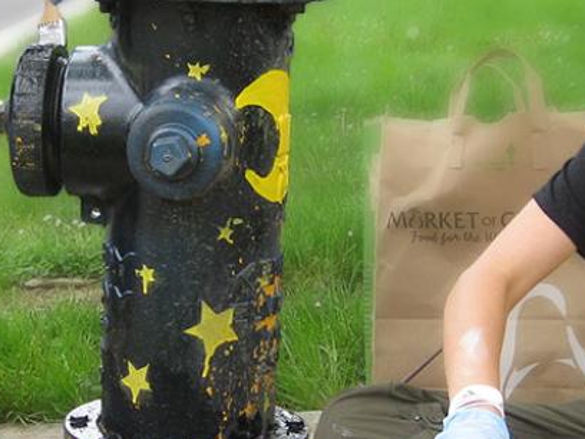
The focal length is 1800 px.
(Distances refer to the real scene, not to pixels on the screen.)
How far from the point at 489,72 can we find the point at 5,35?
15.5ft

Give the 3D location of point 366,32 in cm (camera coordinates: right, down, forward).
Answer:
(35, -88, 844)

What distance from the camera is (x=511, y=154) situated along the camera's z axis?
3.22m

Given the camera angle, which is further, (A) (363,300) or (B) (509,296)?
(A) (363,300)

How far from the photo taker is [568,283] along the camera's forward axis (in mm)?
3238

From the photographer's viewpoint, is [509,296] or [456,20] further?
[456,20]

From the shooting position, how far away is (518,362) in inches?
128

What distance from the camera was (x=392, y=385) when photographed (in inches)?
118

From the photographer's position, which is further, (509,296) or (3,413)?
(3,413)

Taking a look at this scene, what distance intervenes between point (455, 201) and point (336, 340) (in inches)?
27.5

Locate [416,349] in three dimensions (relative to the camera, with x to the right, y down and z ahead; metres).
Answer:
(0.22, 0.23, 3.27)

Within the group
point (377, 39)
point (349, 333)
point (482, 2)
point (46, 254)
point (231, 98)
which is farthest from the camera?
point (482, 2)

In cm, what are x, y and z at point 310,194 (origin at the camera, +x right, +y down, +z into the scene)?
(5, -7, 491)

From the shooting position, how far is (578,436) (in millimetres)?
2808

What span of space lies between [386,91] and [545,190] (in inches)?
148

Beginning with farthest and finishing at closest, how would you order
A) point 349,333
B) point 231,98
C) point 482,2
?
point 482,2 → point 349,333 → point 231,98

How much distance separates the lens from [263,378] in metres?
2.82

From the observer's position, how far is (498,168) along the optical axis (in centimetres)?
321

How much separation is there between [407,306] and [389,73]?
3.68 metres

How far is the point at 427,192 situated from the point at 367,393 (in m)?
0.44

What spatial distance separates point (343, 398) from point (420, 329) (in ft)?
1.20

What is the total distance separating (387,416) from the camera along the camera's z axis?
289cm

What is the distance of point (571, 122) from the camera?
319 cm
